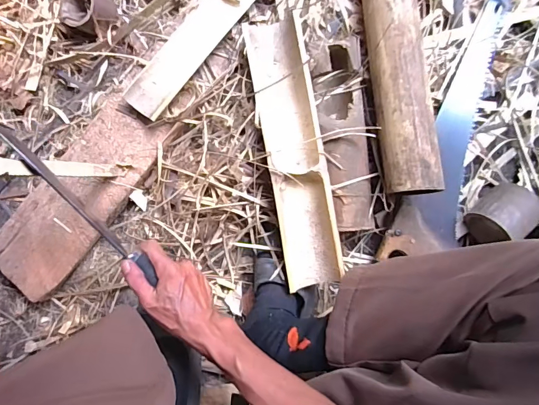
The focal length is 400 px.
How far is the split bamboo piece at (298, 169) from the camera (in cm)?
57.6
